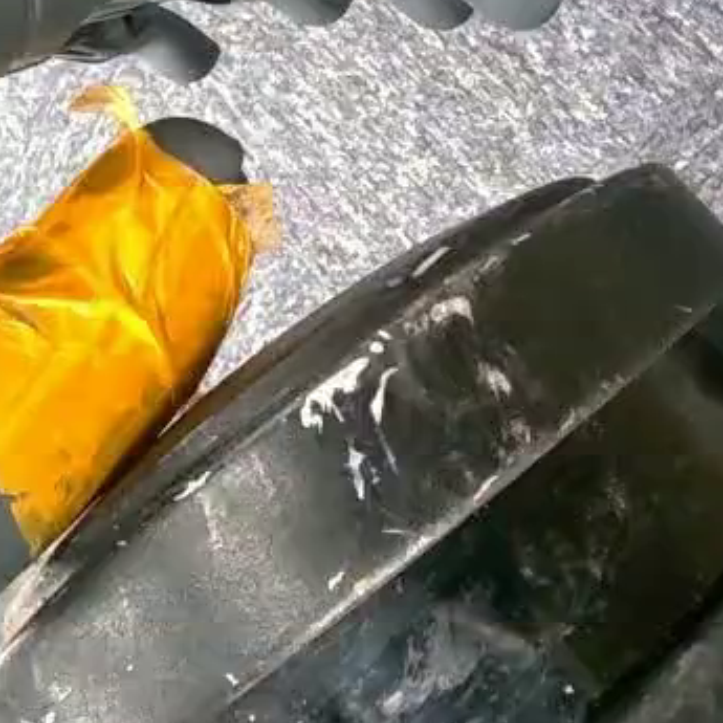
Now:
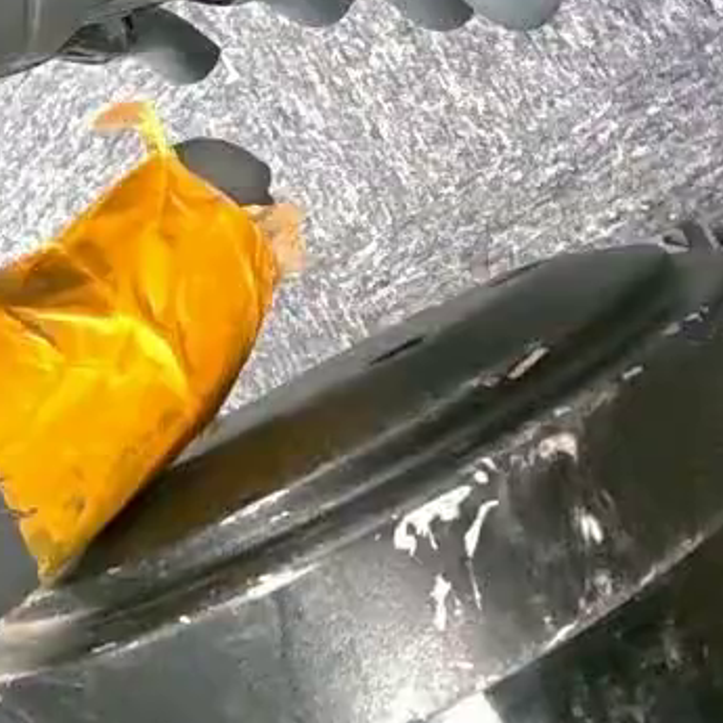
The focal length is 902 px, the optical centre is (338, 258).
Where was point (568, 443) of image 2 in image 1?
[461, 305]
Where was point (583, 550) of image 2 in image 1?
[493, 402]
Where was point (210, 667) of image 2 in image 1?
[158, 584]
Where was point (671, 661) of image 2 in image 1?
[620, 510]
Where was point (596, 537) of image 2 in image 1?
[504, 389]
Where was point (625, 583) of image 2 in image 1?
[545, 430]
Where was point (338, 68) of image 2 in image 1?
[368, 193]
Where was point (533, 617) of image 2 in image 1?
[453, 473]
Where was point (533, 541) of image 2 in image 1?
[440, 401]
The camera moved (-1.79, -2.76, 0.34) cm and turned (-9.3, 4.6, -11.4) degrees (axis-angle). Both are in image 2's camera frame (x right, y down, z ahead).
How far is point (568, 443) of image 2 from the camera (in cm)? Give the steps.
In image 1: (461, 305)
Lens distortion: small
Without the rotation = (461, 305) rotated by (9.3, -4.6, 11.4) degrees = (391, 175)
Parallax in y = 175 - 443 = -268 px
Pixels from centre = 175 - 258 = -83 px
Depth = (focal length × move down - pixels from centre × move ahead) / parallax = (902 × (-2.76) - (-83) × 0.34) / (-268) = (-2489.52 - (-28.22)) / (-268) = -2461.3 / (-268) = 9.2 cm
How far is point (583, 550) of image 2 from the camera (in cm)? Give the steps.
In image 1: (493, 402)
Lens distortion: small
Without the rotation = (493, 402) rotated by (9.3, -4.6, 11.4) degrees = (402, 275)
Parallax in y = 275 - 550 = -275 px
Pixels from centre = 275 - 258 = 17 px
Depth = (focal length × move down - pixels from centre × move ahead) / parallax = (902 × (-2.76) - 17 × 0.34) / (-275) = (-2489.52 - 5.78) / (-275) = -2495.3 / (-275) = 9.1 cm
